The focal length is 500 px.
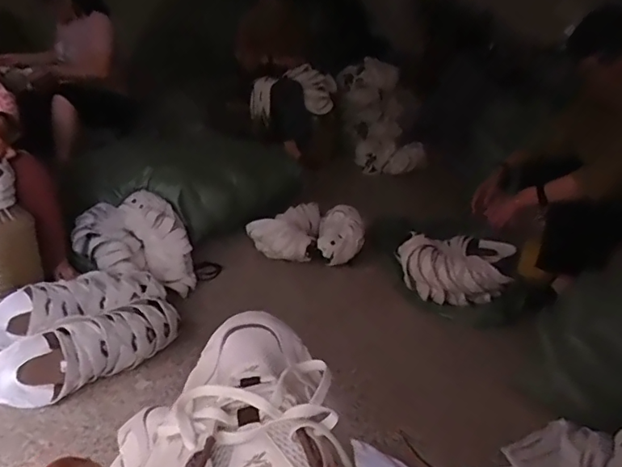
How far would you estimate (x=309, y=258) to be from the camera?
5.834 feet

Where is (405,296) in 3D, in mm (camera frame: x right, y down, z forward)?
(310, 207, 1623)

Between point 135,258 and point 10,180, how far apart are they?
44.5 centimetres

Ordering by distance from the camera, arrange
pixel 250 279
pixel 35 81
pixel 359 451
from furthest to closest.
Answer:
pixel 35 81 → pixel 250 279 → pixel 359 451

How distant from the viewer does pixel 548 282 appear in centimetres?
152.0

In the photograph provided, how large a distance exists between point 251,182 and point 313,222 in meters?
0.294

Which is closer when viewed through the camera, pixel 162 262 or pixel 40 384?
pixel 40 384

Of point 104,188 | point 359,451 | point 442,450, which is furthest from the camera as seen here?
point 104,188

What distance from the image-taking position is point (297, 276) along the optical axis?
1738 mm

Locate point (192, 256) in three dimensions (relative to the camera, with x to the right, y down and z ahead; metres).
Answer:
(-0.409, 0.080, 1.719)

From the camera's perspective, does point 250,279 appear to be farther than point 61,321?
Yes

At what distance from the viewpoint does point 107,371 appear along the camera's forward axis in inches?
48.05

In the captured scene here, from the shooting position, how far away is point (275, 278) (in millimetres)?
1731

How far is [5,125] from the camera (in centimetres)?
139.4

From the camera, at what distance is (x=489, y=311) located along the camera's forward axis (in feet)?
4.769

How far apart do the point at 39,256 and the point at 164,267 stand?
0.357m

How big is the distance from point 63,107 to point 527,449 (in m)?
2.149

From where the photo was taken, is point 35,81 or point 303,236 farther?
point 35,81

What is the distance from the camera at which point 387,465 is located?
1.027m

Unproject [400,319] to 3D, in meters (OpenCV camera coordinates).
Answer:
(0.279, 0.269, 1.554)

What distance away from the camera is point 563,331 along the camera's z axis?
1115 millimetres

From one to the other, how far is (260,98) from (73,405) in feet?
6.753

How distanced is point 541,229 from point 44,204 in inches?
58.59
